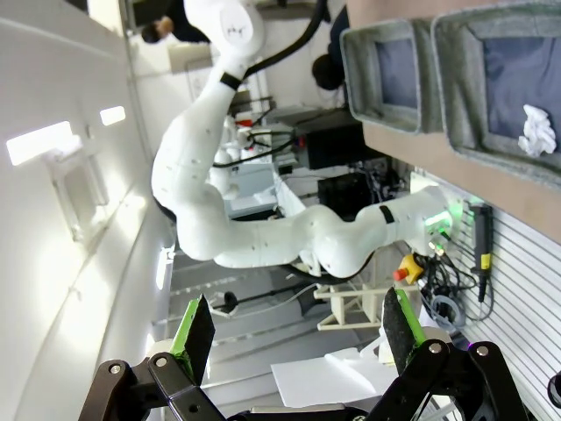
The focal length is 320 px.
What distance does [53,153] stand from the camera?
7.538 ft

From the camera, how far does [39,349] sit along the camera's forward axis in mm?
1522

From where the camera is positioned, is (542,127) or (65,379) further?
(65,379)

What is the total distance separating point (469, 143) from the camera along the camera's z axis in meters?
0.443

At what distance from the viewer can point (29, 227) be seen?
70.25 inches

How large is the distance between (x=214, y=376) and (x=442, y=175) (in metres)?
3.658

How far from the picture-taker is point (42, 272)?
5.987 ft

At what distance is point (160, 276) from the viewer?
453.1 centimetres

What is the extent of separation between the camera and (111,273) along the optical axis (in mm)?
2986

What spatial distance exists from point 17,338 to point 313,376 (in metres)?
1.696

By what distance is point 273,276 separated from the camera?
4719 millimetres

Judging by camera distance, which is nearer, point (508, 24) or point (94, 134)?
point (508, 24)

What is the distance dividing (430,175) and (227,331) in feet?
12.300

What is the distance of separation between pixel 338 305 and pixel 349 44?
6.754 ft

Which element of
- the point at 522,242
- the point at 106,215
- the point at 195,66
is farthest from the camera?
the point at 195,66

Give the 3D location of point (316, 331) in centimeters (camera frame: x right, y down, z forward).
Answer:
(48.4, 145.4, 392.2)

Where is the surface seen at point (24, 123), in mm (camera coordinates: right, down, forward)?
(-1993, -745, 1868)

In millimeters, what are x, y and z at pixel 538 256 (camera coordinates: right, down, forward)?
(544, 80, 508)

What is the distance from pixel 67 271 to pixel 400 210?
2.481 meters

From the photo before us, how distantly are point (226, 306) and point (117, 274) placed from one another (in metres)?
1.754

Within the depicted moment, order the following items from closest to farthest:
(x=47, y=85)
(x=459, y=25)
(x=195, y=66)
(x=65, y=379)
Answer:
1. (x=459, y=25)
2. (x=65, y=379)
3. (x=47, y=85)
4. (x=195, y=66)

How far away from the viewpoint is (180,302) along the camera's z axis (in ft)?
14.316
